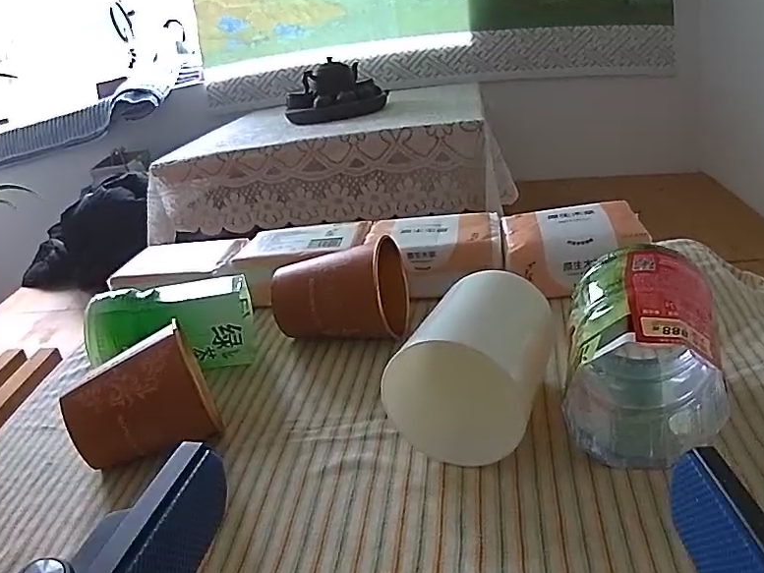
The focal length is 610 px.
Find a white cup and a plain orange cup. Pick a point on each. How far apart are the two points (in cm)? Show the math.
White cup: pixel (461, 388), depth ≈ 28.4 cm
Plain orange cup: pixel (352, 290), depth ≈ 39.9 cm
Gap in the image plane ≈ 8.2 cm
Depth gap = 39.9 − 28.4 = 11.5 cm
Total distance = √(gap in the image plane² + depth gap²) = √(8.2² + 11.5²) = 14.1 cm
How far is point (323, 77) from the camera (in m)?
1.32
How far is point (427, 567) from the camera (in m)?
0.24
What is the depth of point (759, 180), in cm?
141.3
